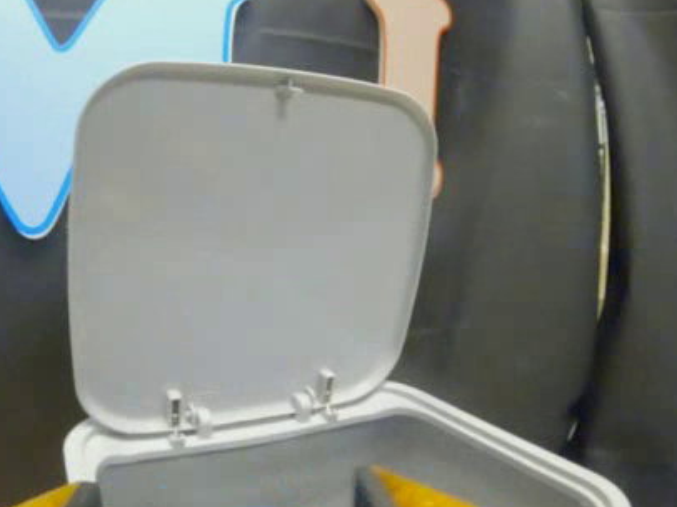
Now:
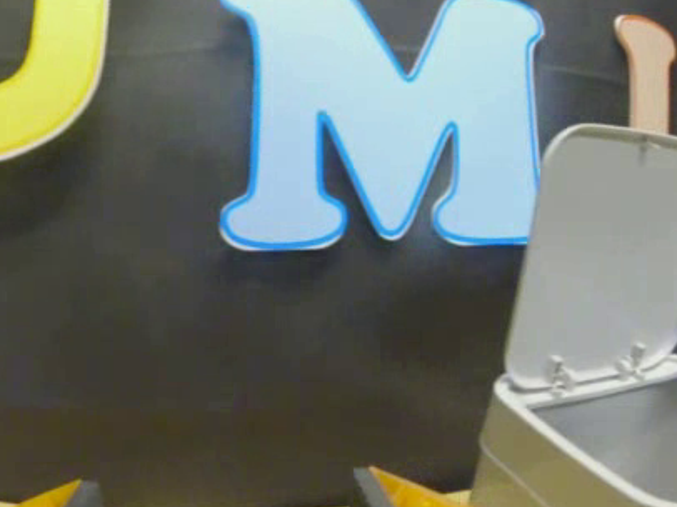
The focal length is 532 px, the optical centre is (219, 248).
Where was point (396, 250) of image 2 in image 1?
[45, 251]
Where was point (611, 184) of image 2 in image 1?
[228, 144]
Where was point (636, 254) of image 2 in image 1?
[301, 243]
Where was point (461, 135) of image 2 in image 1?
hidden
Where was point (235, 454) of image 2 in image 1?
out of view
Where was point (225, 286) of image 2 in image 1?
out of view
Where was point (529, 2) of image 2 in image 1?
out of view
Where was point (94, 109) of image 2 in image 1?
out of view
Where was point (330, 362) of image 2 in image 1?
out of view
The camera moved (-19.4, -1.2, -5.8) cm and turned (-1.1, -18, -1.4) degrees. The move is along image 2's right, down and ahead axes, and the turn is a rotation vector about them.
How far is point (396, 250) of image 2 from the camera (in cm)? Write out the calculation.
Match in image 1: (45, 251)
Lens distortion: too large to triangulate
Depth by eye ≈ 51.9 cm
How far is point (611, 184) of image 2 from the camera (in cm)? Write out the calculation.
Match in image 1: (228, 144)
Lens distortion: too large to triangulate
Depth by eye ≈ 31.3 cm
